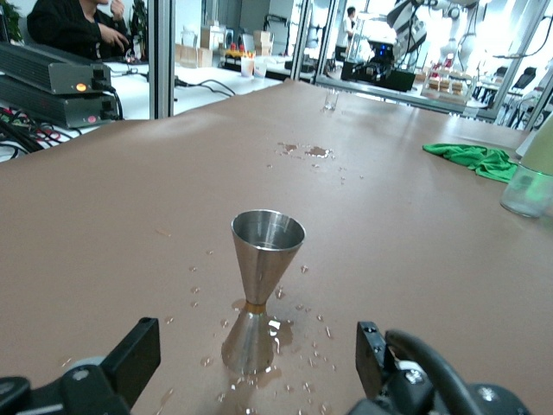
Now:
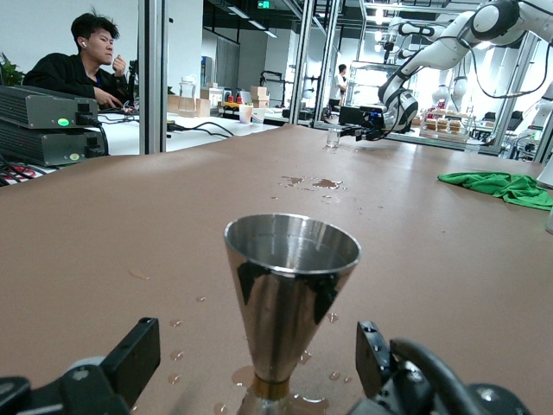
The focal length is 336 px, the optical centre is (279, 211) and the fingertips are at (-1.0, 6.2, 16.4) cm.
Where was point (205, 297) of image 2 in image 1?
[212, 251]
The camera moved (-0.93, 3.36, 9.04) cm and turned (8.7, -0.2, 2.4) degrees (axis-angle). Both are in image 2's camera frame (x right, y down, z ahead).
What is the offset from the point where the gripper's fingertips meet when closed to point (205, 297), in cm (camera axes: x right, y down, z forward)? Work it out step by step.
Match in image 1: (212, 251)
Lens distortion: small
Without the rotation = (212, 251) rotated by (-8.7, 0.2, -2.4) degrees = (214, 307)
Parallax in y = 307 - 297 = 10 px
Pixels from centre = 307 - 211 = 96 px
Depth = (focal length · move down - pixels from centre · move ahead) / parallax = (336 · 3.36 - 96 · 9.04) / 10 = (1128.96 - 867.84) / 10 = 261.12 / 10 = 26.1 cm
Right of the camera = (x - centre x) · depth / focal length = (205 - 279) · 26.1 / 336 = -5.7 cm
Down from the camera = (y - centre y) · depth / focal length = (297 - 211) · 26.1 / 336 = 6.7 cm
Offset = (right, down, depth) - fingertips = (-5.7, 6.7, 26.1) - (-1.0, 6.2, 16.4) = (-4.7, 0.5, 9.7) cm
Between the fingers? no
